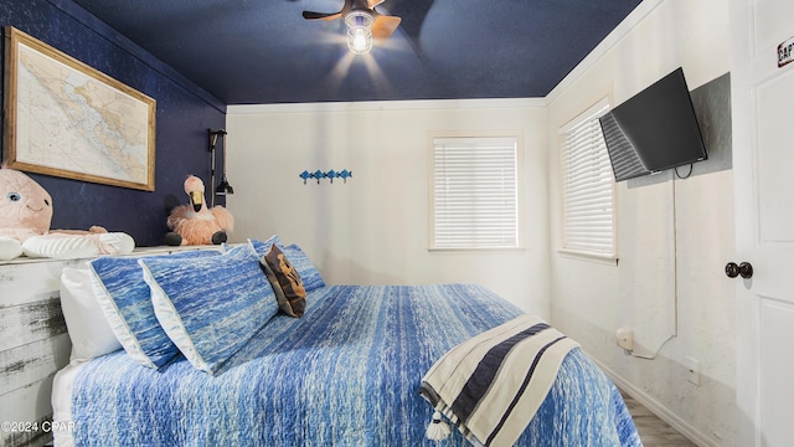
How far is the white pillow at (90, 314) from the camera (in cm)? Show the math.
Edges: (67, 264), (97, 357)
Physical size ≈ 35.7 cm
Size in pixels = sqrt((97 - 67)^2 + (357 - 264)^2) = 98 px
Focal length ≈ 330 px
Distance = focal length * physical size / size in pixels = 330 * 35.7 / 98 = 120.2 cm
